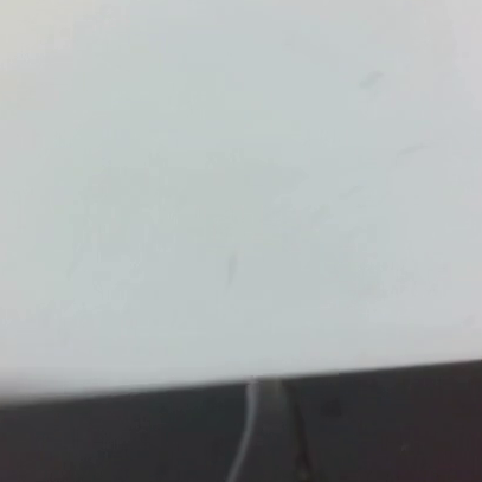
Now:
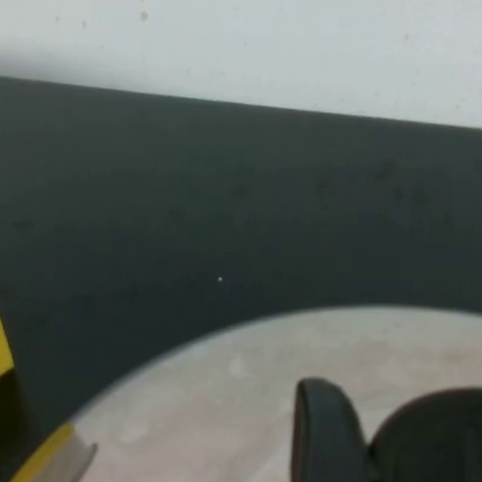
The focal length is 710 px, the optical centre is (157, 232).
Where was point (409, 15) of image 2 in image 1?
[238, 299]
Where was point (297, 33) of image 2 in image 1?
[169, 324]
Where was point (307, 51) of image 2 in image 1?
[179, 334]
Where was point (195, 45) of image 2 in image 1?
[101, 345]
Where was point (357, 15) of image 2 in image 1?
[204, 305]
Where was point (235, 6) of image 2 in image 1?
[120, 315]
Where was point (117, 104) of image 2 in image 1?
[53, 411]
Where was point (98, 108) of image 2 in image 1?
[40, 418]
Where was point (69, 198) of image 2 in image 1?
out of view
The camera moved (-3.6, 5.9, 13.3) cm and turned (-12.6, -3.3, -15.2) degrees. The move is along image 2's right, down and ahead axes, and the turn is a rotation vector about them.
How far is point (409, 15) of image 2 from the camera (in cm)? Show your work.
In image 1: (238, 299)
Lens distortion: small
Corrected for the turn = (238, 299) rotated by (12.6, 3.3, 15.2) degrees = (280, 169)
Parallax in y = 169 - 15 = 154 px
Pixels from centre = 169 - 232 = -63 px
Depth = (focal length * move down - pixels from centre * move ahead) / parallax = (710 * 5.9 - (-63) * 13.3) / 154 = (4189 - (-837.9)) / 154 = 5026.9 / 154 = 32.6 cm
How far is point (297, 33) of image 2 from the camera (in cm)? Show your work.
In image 1: (169, 324)
Lens distortion: small
Corrected for the turn = (169, 324) rotated by (12.6, 3.3, 15.2) degrees = (206, 174)
Parallax in y = 174 - 33 = 141 px
Pixels from centre = 174 - 232 = -58 px
Depth = (focal length * move down - pixels from centre * move ahead) / parallax = (710 * 5.9 - (-58) * 13.3) / 141 = (4189 - (-771.4)) / 141 = 4960.4 / 141 = 35.2 cm
